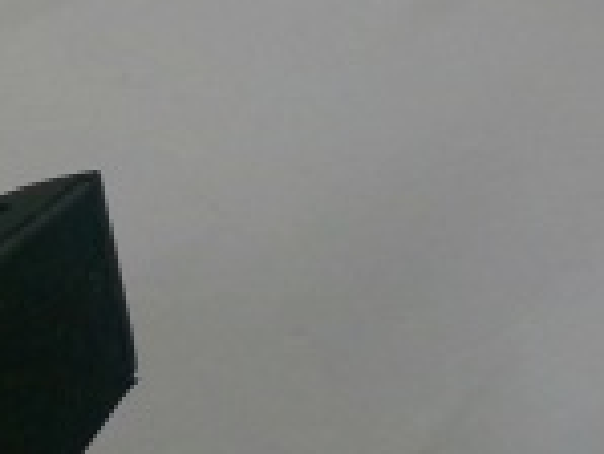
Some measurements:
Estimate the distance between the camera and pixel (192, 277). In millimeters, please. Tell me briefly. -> Roughly 177 millimetres from the viewpoint.
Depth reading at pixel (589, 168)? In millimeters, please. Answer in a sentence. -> Pixel (589, 168) sits about 175 millimetres away.
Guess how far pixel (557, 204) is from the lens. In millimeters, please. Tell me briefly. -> Estimated at 171 millimetres.
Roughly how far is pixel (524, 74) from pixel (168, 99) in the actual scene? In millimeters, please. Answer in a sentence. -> I get 82 millimetres.
